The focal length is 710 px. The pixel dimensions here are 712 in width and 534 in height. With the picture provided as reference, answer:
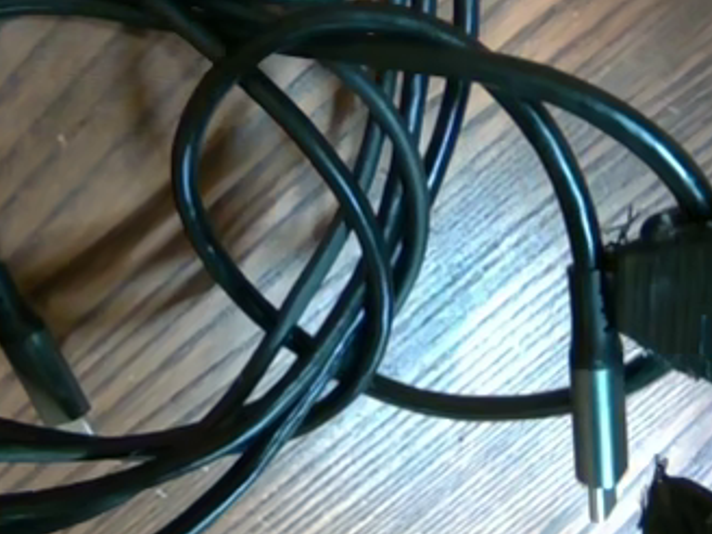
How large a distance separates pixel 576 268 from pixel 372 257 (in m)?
0.038

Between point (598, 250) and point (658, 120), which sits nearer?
point (598, 250)

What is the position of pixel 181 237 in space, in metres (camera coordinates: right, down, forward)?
(-0.038, -0.006, 0.152)

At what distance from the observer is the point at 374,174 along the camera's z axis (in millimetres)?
153

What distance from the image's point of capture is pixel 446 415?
0.569 feet

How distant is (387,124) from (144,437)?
77 millimetres

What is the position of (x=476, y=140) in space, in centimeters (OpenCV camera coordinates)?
(2.7, -2.9, 16.3)

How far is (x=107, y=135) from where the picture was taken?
14.0 cm

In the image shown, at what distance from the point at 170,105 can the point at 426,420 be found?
0.106 metres

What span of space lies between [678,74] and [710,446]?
12.0 cm

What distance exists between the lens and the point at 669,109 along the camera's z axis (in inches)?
6.84

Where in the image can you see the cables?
(265, 189)

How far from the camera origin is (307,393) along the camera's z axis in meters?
0.142

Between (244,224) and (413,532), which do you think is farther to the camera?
(413,532)

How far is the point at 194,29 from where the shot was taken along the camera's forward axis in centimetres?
12.8

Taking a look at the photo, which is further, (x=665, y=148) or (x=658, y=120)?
(x=658, y=120)

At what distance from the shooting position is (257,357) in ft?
0.471

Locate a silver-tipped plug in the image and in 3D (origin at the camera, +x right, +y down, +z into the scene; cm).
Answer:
[598, 433], at (3.9, 2.7, 11.6)

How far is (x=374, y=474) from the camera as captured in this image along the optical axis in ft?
0.636
